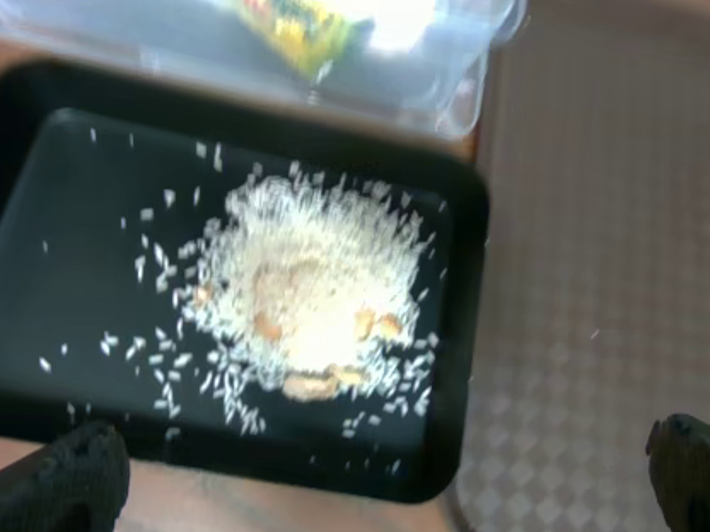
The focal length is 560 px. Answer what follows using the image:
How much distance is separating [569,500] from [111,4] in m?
0.37

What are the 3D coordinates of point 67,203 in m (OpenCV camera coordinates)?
(-0.159, -0.035, 0.313)

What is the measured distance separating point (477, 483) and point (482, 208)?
0.15 metres

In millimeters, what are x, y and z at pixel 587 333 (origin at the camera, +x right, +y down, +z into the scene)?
(143, 41, 334)

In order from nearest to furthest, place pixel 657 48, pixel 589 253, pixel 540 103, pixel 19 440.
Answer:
pixel 19 440, pixel 589 253, pixel 540 103, pixel 657 48

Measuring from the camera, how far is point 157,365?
0.30m

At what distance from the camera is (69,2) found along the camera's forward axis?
0.31m

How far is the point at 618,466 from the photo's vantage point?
31.4cm

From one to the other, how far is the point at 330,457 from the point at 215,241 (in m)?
0.13

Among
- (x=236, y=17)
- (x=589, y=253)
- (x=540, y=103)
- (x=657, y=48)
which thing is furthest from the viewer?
(x=657, y=48)

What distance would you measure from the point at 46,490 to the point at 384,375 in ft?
0.80

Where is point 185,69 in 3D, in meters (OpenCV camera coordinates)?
(-0.104, -0.122, 0.344)

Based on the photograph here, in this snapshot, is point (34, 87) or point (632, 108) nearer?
point (34, 87)

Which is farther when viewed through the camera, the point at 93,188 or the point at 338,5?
the point at 93,188

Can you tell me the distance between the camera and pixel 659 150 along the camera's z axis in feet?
1.24

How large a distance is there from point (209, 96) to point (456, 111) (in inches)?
6.12

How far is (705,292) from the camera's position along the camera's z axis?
1.157 ft

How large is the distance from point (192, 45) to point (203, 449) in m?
0.23

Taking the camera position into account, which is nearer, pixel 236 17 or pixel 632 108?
pixel 236 17

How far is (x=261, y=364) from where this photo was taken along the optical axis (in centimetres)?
30.2

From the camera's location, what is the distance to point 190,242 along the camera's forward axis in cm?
31.6

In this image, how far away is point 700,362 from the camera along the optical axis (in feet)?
1.11

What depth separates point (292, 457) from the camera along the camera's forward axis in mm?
292
